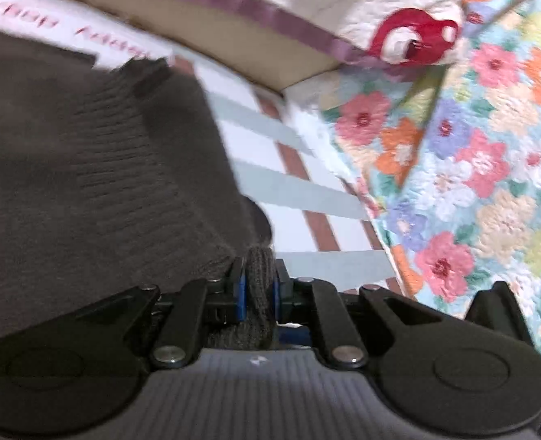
**quick check: the surface at (237, 3) or the surface at (481, 233) closer to cam? Tell me briefly.**
Closer: the surface at (237, 3)

**quick check: the surface at (263, 159) or the surface at (468, 283) closer to cam? Tell me briefly.**
Closer: the surface at (263, 159)

**quick check: the surface at (313, 100) or the surface at (311, 179) closer to cam? Tell me briefly.**
Closer: the surface at (311, 179)

**what depth is the surface at (506, 202) at
[metres] Tell me briefly.**
0.57 m from the camera.

**From the surface at (311, 179), how far is the surface at (481, 233)? [metres] Tell me briefly.**
Around 0.45 m.

